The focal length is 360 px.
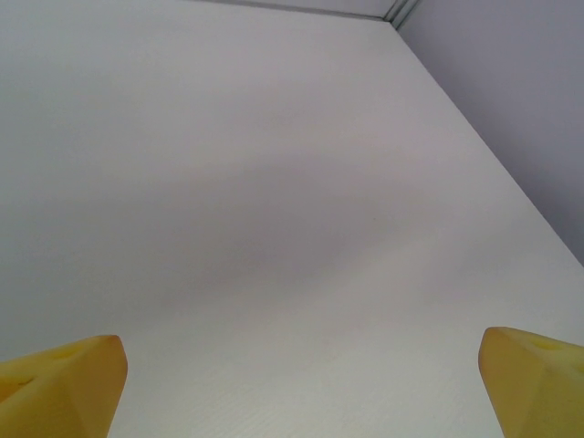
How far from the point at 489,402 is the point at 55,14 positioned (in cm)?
55.2

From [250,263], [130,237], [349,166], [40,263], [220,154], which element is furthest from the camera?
[349,166]

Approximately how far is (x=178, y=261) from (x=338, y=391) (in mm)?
159

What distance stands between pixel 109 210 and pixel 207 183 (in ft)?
0.28

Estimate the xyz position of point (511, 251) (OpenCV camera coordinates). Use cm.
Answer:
(31.7, 4.6, 50.5)

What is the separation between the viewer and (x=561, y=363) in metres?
0.07

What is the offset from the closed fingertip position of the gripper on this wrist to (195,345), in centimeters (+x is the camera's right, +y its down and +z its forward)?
(-6.6, 5.2, 15.2)

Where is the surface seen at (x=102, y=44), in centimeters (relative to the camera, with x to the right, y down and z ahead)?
(-17.7, -16.6, 33.7)

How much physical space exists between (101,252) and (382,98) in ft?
1.53

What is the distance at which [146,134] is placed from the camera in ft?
1.02

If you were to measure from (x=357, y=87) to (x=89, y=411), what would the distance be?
21.11 inches

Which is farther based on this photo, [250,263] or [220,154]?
[220,154]

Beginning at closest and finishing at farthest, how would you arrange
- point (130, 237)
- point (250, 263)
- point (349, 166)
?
point (130, 237) < point (250, 263) < point (349, 166)

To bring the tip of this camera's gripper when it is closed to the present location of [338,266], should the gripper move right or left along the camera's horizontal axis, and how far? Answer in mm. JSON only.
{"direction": "right", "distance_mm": 46}

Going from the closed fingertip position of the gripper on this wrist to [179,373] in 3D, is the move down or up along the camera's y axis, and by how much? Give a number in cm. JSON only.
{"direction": "down", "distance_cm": 6.6}

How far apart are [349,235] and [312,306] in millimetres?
96

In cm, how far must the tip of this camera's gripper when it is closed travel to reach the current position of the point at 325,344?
21.4

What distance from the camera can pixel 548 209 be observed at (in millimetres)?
622

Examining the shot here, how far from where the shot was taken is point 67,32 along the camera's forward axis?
324mm

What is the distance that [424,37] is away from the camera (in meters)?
0.71

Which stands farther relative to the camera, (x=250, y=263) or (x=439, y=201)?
(x=439, y=201)

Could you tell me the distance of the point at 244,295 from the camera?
0.28 metres

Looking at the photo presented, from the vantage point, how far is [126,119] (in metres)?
0.31

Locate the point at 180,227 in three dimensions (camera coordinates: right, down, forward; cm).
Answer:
(-8.6, 0.7, 28.3)

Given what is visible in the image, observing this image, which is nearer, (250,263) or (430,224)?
(250,263)

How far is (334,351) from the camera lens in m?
0.29

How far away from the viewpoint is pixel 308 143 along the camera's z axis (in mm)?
413
